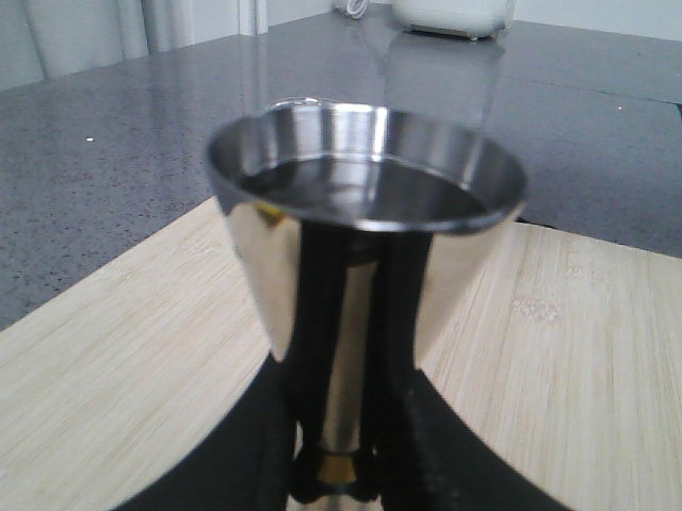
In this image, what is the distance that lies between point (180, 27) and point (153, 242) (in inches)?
21.92

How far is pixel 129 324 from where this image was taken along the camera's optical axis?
0.706ft

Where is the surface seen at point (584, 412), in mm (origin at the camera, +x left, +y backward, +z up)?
(-88, -191, -64)

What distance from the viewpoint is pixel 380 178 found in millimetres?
107

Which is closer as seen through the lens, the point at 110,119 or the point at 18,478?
the point at 18,478

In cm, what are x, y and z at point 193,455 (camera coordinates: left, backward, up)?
(1.9, -6.8, -2.8)

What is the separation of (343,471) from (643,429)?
0.485 ft

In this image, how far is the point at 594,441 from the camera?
0.18 metres

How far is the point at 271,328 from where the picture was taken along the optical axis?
8.1 cm

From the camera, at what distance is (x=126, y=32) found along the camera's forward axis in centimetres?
64.8

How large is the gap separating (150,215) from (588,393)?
0.26 m

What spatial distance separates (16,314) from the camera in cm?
24.1

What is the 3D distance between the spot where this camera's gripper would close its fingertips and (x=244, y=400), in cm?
3.8

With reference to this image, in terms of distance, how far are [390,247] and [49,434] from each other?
15.7cm

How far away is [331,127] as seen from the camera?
4.29 inches

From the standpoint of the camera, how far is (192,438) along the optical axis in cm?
17.1

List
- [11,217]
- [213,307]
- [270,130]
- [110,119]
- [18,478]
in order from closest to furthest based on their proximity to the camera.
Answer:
[270,130] < [18,478] < [213,307] < [11,217] < [110,119]

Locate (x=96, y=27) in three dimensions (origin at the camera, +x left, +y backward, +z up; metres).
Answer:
(0.278, -0.602, 0.235)

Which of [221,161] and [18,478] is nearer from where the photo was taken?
[221,161]

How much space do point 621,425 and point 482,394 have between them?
4.8 centimetres

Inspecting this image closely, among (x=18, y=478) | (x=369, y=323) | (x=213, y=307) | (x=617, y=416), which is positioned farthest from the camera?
(x=213, y=307)

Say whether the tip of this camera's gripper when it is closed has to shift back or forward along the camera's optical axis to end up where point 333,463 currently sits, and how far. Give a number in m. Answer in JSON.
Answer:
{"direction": "back", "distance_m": 0.030}

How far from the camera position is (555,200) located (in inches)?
15.24

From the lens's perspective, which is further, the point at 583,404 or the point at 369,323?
the point at 583,404

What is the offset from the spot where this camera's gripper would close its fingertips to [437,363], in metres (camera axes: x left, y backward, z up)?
(-0.038, -0.091, -0.018)

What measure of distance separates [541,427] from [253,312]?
12.1 centimetres

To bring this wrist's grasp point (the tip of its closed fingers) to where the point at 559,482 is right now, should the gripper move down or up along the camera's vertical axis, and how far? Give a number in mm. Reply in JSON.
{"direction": "down", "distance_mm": 45}
